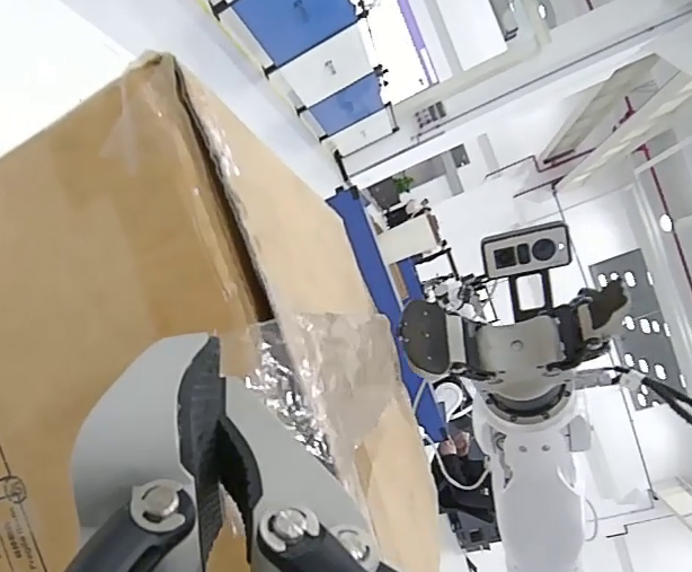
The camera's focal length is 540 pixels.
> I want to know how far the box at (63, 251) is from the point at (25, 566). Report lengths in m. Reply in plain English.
Somewhere around 0.11 metres.
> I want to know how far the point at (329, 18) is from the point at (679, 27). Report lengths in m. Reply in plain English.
Somewhere around 3.30 metres.
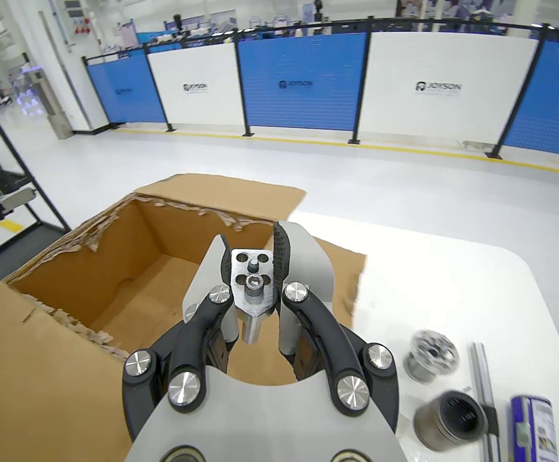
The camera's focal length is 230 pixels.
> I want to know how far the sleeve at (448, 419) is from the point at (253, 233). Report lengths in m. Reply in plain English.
Somewhere around 0.32 metres.
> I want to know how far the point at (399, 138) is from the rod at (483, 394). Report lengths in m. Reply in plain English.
Somewhere around 2.94 metres.
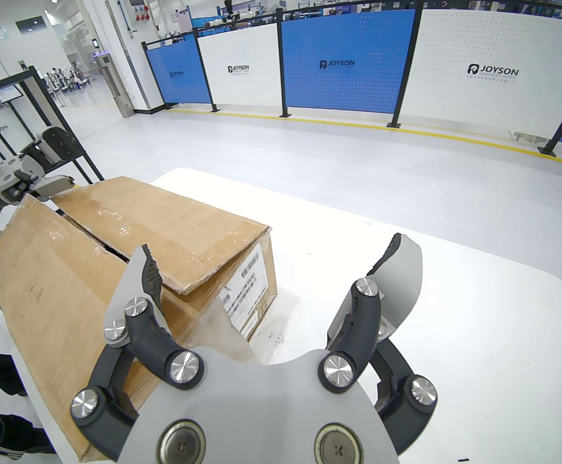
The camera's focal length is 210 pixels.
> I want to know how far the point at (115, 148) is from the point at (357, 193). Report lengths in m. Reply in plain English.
Somewhere around 3.15 metres.
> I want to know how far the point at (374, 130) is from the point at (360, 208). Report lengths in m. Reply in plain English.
Somewhere around 1.39 metres.
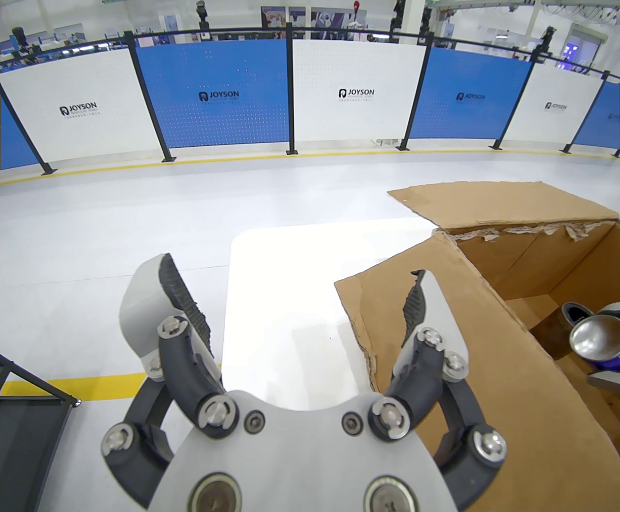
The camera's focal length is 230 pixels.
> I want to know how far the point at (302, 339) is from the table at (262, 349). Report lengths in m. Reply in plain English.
Somewhere around 0.06 metres.
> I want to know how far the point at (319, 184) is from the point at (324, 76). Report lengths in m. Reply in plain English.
Somewhere around 1.20 metres.
